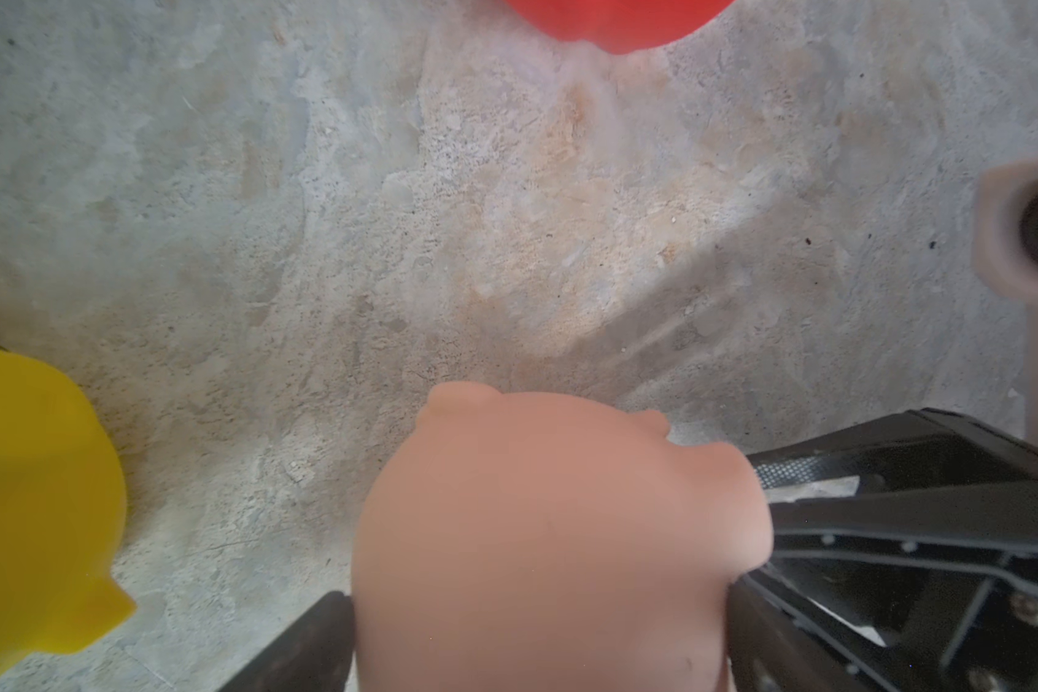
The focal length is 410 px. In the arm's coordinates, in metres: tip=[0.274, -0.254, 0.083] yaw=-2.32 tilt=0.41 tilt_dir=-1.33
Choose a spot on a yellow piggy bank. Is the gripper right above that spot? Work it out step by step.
Yellow piggy bank: pixel (63, 597)
Going straight down, the gripper lands at: (499, 480)
Error right in the picture ≈ -0.118 m
Error up in the picture ≈ -0.004 m
Picture right, in the arm's axes = (cos(yaw), sin(yaw)) = (cos(-2.32), sin(-2.32)) = (-0.681, -0.732)
Picture up, in the arm's axes = (-sin(yaw), cos(yaw)) = (0.732, -0.681)
Move = error right * picture right + error up * picture up = -0.118 * (-0.681, -0.732) + (-0.004) * (0.732, -0.681) = (0.077, 0.089) m
Goal = tip + move = (0.274, -0.254) + (0.077, 0.089) = (0.351, -0.165) m
Length of the move = sqrt(0.077^2 + 0.089^2) = 0.118 m
Lined up (within 0.02 m)? 0.118 >= 0.02, so no
